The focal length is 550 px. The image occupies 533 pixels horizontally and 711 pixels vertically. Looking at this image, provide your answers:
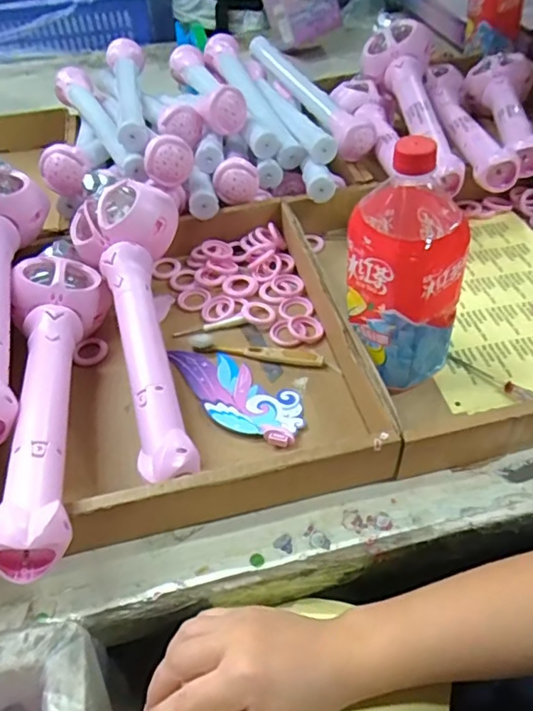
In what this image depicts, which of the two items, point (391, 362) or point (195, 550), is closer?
point (195, 550)

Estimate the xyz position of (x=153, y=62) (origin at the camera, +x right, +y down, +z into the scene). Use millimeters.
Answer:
(-242, -624, 1172)

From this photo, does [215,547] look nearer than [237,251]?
Yes

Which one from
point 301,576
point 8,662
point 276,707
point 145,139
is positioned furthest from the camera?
point 145,139

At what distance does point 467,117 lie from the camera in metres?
0.74

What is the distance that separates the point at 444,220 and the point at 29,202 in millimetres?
426

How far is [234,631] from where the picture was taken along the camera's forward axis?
343mm

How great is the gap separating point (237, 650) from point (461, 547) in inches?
8.11

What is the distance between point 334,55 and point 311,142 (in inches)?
22.38

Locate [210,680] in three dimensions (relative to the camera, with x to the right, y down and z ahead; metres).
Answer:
(-0.033, 0.189, 0.321)

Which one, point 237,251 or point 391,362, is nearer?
point 391,362

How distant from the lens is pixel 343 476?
43.5cm

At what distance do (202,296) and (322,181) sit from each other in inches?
7.78

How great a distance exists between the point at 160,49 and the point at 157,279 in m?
0.78

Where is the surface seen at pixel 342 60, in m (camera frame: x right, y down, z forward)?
(0.156, -0.601, 1.118)

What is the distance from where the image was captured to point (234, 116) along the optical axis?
65.3cm

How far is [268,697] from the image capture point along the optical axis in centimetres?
31.5

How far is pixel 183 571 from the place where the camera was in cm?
41.4

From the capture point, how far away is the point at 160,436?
0.44 metres

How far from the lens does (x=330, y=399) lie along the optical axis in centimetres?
51.9

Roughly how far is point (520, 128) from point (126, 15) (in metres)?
0.87

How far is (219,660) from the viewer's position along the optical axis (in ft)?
1.08

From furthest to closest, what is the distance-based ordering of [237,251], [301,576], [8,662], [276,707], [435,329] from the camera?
[237,251], [435,329], [301,576], [8,662], [276,707]
